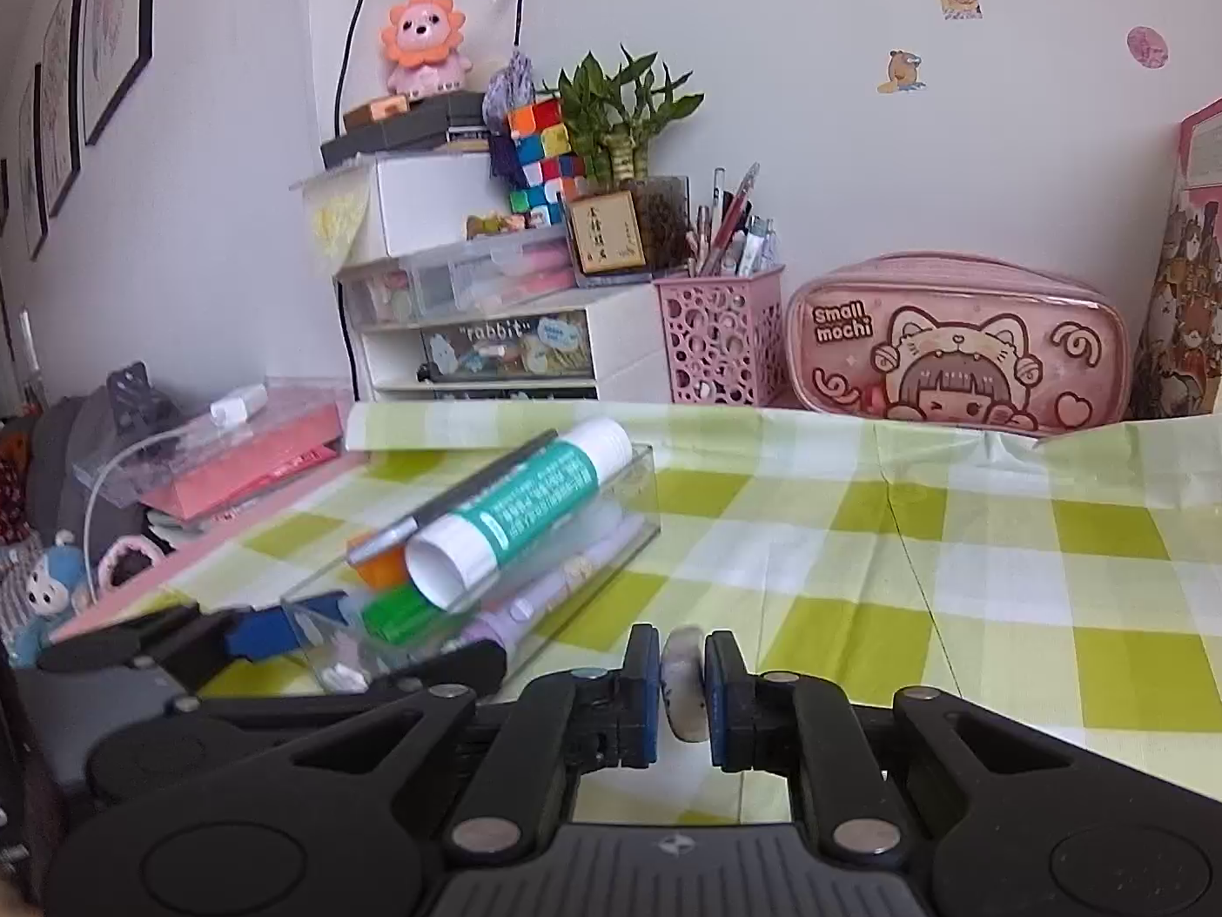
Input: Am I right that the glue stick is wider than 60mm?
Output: no
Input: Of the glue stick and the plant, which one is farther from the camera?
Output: the plant
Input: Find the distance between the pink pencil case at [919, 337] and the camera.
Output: 361mm
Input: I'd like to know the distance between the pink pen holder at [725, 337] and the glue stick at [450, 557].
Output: 299mm
